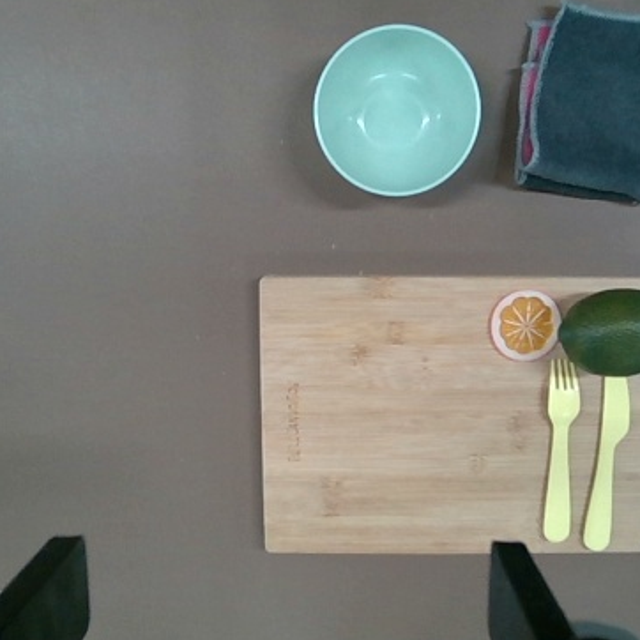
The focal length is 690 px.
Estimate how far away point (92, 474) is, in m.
0.593
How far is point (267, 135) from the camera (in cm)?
54.8
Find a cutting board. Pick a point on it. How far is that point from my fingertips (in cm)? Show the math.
Where the fingertips would meet: pixel (295, 557), depth ≈ 16.4 cm
Cutting board: pixel (403, 434), depth ≈ 56.9 cm
Ahead = object depth - fingertip depth = 56.9 - 16.4 = 40.5 cm
Right of the fingertips ≈ 6.4 cm
Down from the fingertips ≈ 4.5 cm
Straight-line distance = √(ahead² + right² + down²) = √(40.5² + 6.4² + 4.5²) = 41.2 cm
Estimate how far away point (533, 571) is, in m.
0.134
